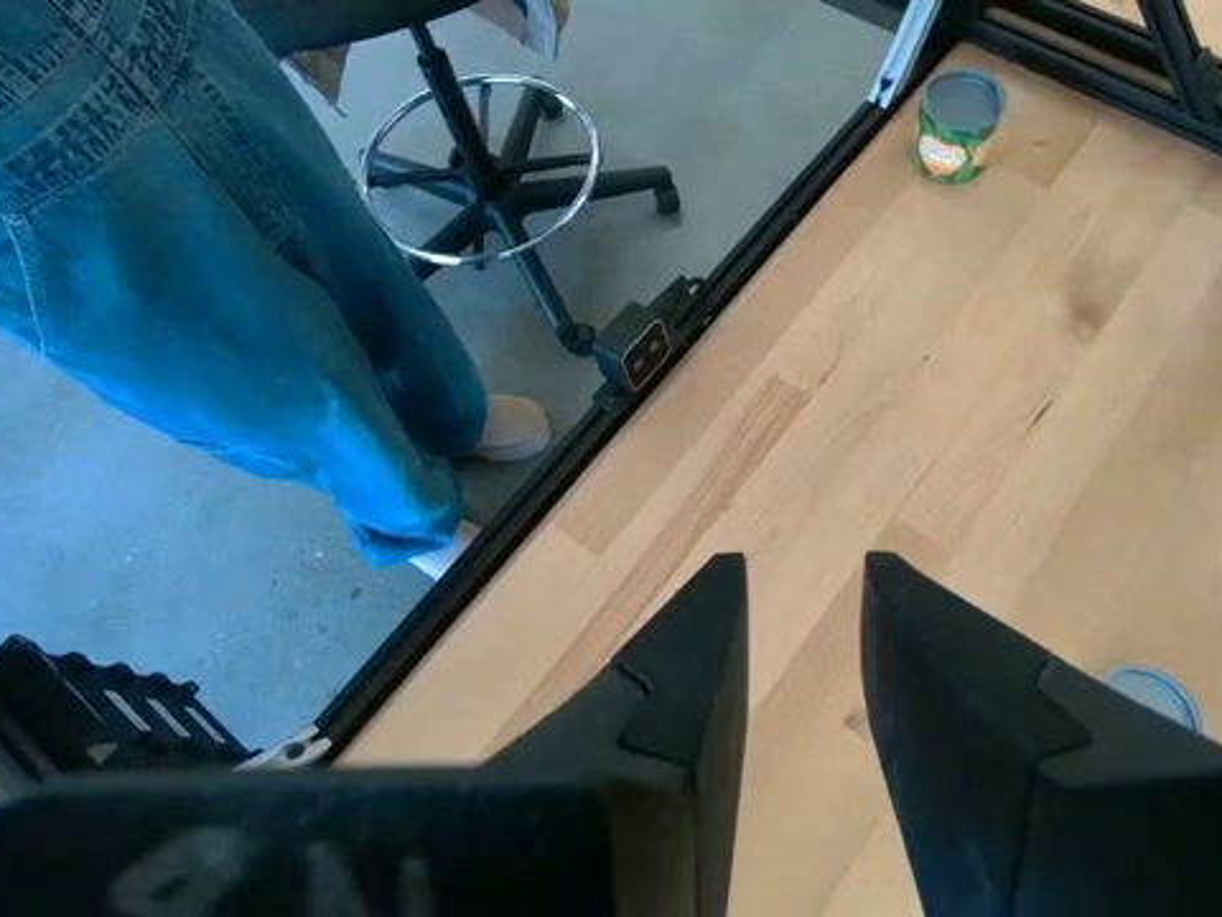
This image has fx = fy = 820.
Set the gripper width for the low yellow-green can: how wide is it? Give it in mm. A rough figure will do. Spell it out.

Fifty-five millimetres

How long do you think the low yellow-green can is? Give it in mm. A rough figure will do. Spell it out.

Eighty-one millimetres

